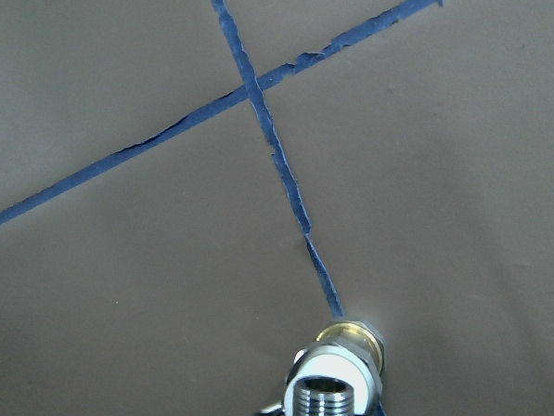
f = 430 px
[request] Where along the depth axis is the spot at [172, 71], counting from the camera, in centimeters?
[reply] 30.9
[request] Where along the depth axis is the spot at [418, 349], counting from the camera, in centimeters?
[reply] 25.7
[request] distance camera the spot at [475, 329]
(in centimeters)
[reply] 24.8
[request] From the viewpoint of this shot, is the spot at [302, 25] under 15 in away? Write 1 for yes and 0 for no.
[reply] 1
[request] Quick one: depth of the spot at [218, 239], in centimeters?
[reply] 29.7
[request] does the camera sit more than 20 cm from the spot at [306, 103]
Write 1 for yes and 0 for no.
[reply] 1
